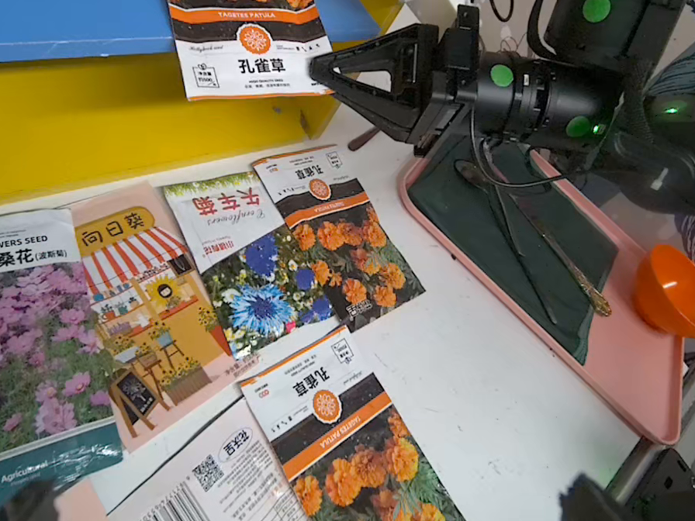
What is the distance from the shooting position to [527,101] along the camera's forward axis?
13.32 inches

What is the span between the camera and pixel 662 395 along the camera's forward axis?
0.62m

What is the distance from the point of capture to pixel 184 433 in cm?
35.7

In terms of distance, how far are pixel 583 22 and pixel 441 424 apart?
309 millimetres

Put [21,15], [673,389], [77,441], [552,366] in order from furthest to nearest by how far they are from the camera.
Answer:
[673,389]
[552,366]
[77,441]
[21,15]

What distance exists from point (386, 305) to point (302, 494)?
172mm

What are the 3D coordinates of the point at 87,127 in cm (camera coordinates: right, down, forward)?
(-21.6, -10.4, 41.0)

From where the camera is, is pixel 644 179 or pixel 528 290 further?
pixel 528 290

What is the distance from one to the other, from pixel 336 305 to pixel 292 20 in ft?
0.73

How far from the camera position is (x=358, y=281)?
0.48m

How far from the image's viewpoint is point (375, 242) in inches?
20.55

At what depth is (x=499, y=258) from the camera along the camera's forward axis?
599 millimetres

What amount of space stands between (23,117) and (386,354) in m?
0.35

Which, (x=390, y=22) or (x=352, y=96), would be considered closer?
(x=352, y=96)

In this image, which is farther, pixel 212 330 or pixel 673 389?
pixel 673 389

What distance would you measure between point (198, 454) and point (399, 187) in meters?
0.34

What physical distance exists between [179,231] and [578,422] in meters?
0.42

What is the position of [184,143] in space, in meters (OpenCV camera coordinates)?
(-0.149, -0.100, 0.455)

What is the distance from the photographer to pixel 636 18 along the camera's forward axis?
0.31m

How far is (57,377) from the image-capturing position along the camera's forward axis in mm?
320

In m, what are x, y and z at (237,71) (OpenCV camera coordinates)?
(-0.074, -0.118, 0.332)

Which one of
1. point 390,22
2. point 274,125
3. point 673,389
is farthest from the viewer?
point 673,389

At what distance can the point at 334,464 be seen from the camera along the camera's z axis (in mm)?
398
